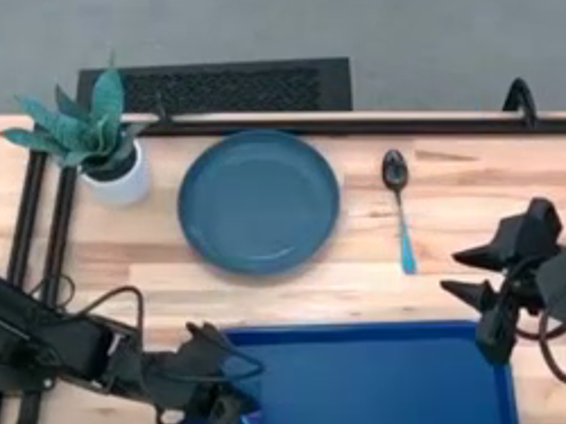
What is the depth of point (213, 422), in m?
0.85
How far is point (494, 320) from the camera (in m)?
0.68
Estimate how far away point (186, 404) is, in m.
0.88
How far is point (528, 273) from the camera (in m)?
0.65
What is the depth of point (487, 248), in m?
0.77
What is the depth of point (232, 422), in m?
0.84
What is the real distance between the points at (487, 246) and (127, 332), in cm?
41.7
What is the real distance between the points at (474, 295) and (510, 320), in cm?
5.2
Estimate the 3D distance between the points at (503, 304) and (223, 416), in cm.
35.0
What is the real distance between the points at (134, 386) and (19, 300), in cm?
15.4
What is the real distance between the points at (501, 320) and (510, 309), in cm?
3.4
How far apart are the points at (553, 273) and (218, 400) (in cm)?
43.9
